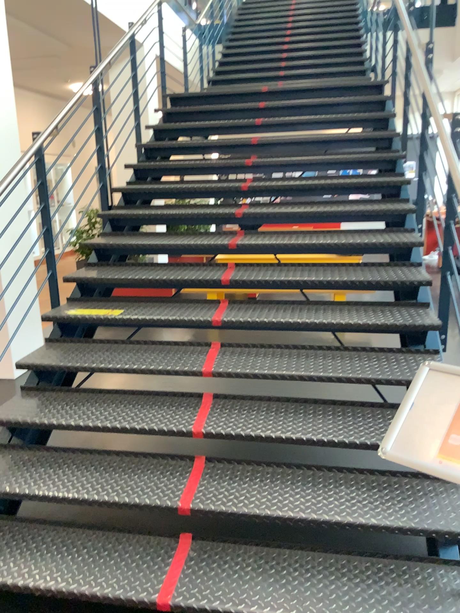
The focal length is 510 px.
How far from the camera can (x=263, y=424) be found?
2258 mm

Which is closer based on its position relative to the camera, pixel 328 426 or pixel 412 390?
pixel 412 390

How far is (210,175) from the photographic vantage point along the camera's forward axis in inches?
156

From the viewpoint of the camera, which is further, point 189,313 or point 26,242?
point 26,242

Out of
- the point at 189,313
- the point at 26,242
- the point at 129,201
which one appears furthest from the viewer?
the point at 26,242

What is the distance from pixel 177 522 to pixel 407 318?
150 centimetres

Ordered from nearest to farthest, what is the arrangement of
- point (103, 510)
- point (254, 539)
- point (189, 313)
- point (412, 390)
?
point (412, 390), point (103, 510), point (254, 539), point (189, 313)

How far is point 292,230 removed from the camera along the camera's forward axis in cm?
319

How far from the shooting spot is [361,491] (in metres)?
2.05

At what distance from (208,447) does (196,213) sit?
1.75 meters

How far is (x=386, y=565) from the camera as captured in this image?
6.24 feet

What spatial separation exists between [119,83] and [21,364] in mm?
2567

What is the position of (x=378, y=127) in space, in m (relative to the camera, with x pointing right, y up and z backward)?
(1.20, 1.39, -4.10)

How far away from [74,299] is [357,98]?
9.39 ft

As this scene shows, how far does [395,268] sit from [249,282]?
2.73ft

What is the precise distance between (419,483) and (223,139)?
321 cm

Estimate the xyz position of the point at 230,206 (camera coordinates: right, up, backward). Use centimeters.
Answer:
(1, 65, -354)

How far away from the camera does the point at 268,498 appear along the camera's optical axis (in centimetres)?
198

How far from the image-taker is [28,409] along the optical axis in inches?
96.0

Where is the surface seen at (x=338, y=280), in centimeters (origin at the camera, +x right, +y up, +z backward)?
(61, 11, -286)

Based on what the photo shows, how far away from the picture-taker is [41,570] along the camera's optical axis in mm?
1888

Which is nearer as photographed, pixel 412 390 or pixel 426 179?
pixel 412 390

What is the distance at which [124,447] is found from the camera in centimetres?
237
